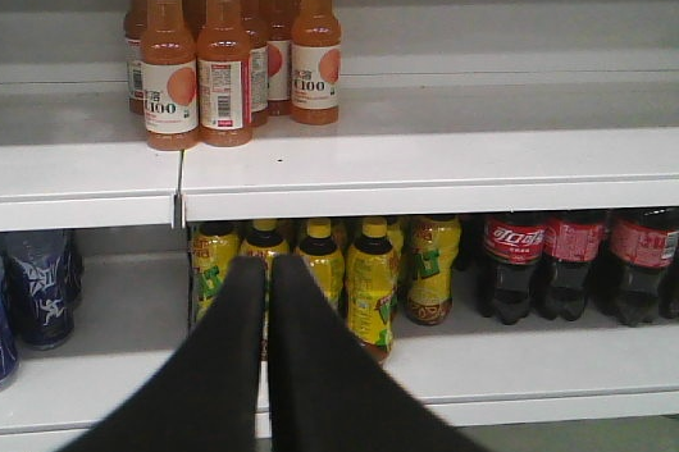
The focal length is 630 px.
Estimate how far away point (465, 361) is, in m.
0.85
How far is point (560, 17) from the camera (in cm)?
97.9
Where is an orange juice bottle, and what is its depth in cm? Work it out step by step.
Pixel: (315, 30)
Edges: (292, 45), (338, 46)
Span in pixels = √((338 − 292)² + (46 − 45)²) = 46 px
Physical span ≈ 5.8 cm
Distance = focal length × physical span / span in pixels = 630 × 5.8 / 46 = 79.4 cm
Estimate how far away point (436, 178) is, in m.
0.69
